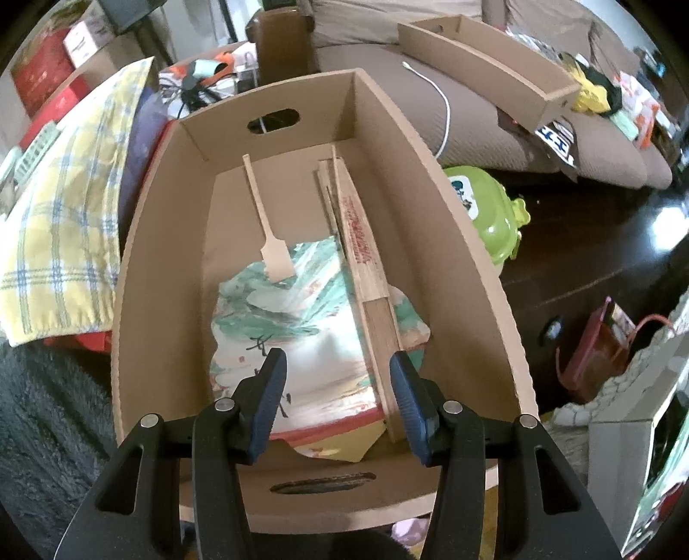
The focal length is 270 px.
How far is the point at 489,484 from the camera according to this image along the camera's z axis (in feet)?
0.279

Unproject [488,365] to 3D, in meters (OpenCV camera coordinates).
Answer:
(0.084, 0.044, 0.127)

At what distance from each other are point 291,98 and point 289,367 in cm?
29.8

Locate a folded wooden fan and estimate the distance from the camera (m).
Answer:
(366, 267), 0.234 m

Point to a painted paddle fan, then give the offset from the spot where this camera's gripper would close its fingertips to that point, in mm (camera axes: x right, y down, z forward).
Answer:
(297, 340), offset (-36, 11, 97)

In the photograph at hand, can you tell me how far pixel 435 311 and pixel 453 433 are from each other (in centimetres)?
14.9

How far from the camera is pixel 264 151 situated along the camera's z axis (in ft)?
1.054

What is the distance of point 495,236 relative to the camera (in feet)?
1.145

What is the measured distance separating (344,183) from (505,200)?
1.009ft

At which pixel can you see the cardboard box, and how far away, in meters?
(452, 241), 0.148 meters

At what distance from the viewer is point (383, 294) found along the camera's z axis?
22.7 cm

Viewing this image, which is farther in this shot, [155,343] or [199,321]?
[199,321]

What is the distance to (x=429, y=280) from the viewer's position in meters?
0.202

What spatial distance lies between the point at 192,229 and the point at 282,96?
189mm

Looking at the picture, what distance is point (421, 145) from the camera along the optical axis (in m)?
0.165

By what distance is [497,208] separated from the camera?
0.359 metres

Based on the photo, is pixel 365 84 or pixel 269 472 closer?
pixel 269 472

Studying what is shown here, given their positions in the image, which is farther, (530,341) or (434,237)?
(530,341)

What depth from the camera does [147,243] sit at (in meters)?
0.177

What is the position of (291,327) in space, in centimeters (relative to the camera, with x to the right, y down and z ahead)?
(-4.1, 3.7, 23.1)
